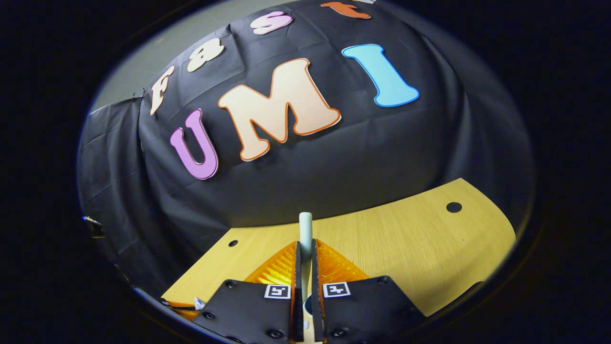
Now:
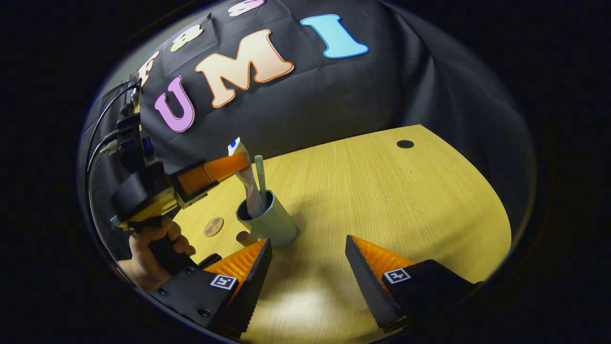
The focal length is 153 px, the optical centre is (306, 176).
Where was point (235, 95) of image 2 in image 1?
[269, 148]
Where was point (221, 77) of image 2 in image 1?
[252, 121]
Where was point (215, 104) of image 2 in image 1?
[244, 156]
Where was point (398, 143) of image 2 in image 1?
[447, 207]
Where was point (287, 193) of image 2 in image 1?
hidden
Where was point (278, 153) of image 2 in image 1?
[317, 217]
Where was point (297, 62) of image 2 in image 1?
[344, 109]
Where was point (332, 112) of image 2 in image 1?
[382, 174]
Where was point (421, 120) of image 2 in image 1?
[460, 172]
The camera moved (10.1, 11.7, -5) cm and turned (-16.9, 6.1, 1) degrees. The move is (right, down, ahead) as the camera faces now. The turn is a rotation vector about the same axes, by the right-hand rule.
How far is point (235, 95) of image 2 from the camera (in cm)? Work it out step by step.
Match in image 1: (269, 148)
Lens distortion: too large to triangulate
Estimated depth ≈ 46.8 cm
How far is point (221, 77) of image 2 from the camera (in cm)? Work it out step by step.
Match in image 1: (252, 121)
Lens distortion: too large to triangulate
Estimated depth ≈ 40.7 cm
